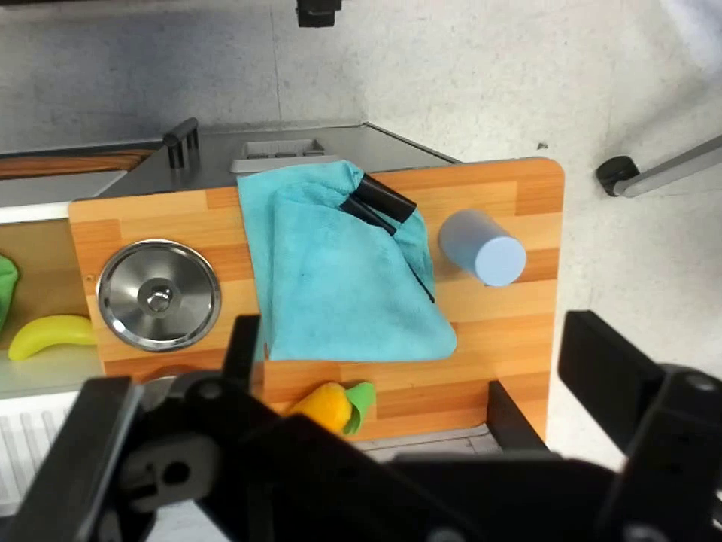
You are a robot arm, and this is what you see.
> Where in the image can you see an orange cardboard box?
Orange cardboard box not found.
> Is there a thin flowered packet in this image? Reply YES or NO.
NO.
